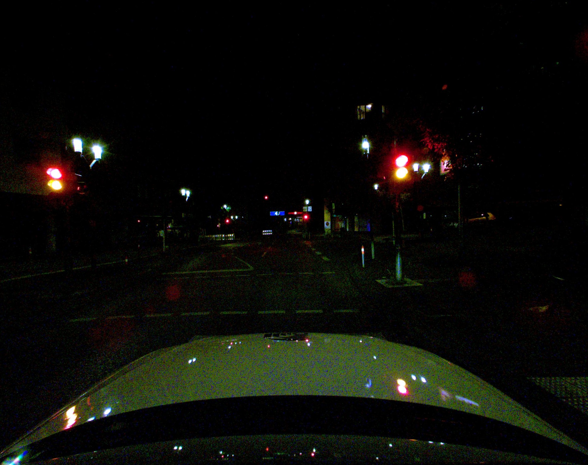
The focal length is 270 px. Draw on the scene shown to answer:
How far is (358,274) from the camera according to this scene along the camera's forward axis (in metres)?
8.51

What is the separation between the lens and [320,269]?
32.4ft

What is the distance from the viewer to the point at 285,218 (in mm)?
61631

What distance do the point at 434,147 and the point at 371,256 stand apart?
7.40 meters

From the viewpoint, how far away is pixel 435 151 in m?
4.96

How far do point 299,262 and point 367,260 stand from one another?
9.41ft

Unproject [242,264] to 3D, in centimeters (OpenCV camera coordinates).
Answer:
(-232, 139, 1214)

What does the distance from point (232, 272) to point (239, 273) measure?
0.33 metres

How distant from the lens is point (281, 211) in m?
62.4

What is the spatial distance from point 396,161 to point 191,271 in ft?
27.0

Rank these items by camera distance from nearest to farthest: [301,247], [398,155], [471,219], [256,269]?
[398,155], [256,269], [301,247], [471,219]

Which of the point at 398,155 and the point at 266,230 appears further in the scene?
the point at 266,230

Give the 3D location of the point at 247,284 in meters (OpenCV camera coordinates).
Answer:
(-1.29, 1.42, 7.55)

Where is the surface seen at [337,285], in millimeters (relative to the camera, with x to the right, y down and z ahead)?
(1125, 1361, 7210)

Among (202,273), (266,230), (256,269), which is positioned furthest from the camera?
(266,230)

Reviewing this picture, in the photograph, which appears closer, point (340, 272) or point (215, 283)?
point (215, 283)

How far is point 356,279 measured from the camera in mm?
7796

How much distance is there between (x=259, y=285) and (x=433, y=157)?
520 cm

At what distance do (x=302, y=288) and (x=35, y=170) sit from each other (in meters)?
16.9

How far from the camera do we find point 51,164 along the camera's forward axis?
604 inches

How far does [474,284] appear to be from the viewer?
6506 mm

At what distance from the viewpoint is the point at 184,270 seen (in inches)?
433
